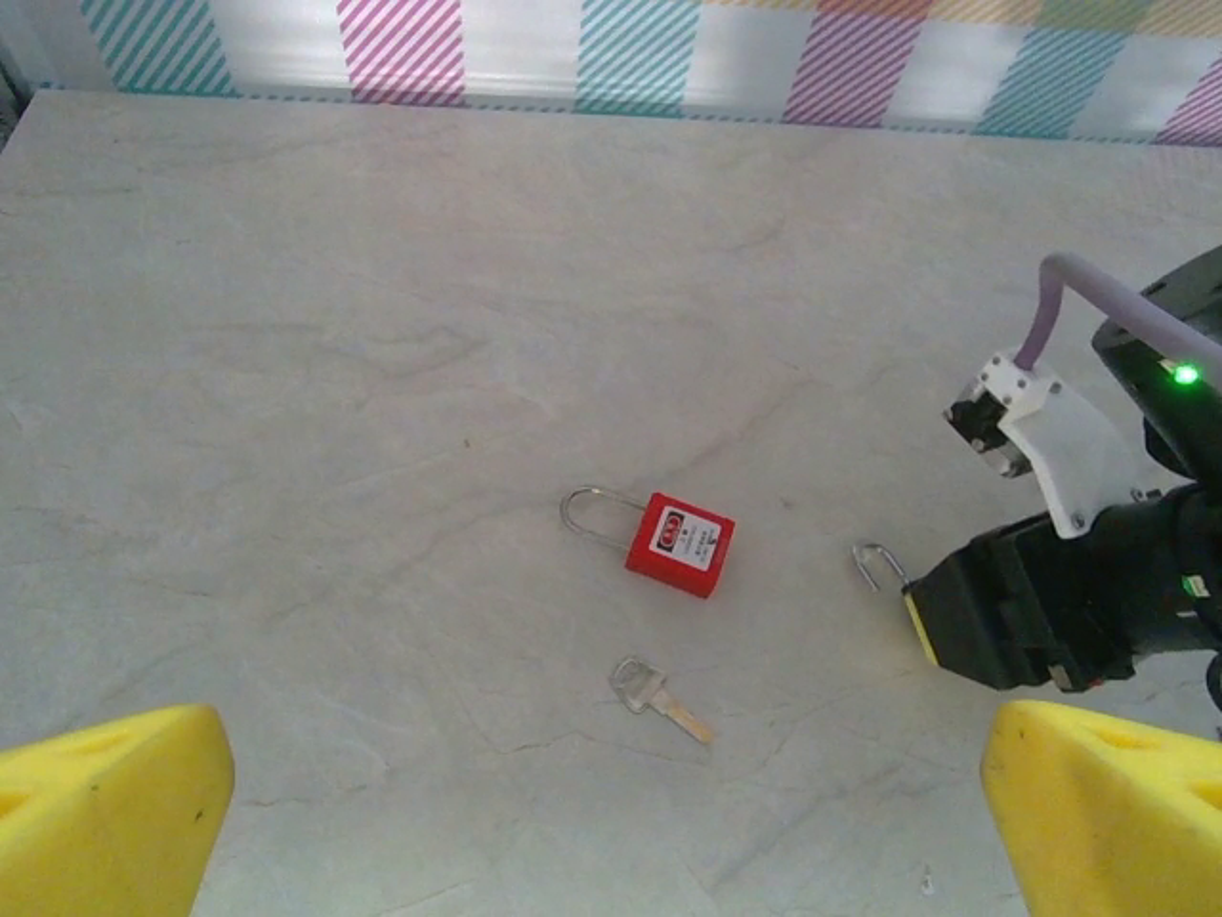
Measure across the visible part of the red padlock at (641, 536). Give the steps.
Real size: about 4.0 cm
Edges: (630, 567), (657, 494)
Size in pixels = sqrt((657 - 630)^2 + (567 - 494)^2) = 78 px
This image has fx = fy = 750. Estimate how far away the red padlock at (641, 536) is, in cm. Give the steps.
Depth = focal length * real size / size in pixels = 750 * 4.0 / 78 = 38.5 cm
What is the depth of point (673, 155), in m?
0.572
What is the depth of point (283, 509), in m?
0.382
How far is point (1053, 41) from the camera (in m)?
0.587
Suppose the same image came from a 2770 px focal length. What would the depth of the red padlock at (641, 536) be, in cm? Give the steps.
Depth = focal length * real size / size in pixels = 2770 * 4.0 / 78 = 142.1 cm
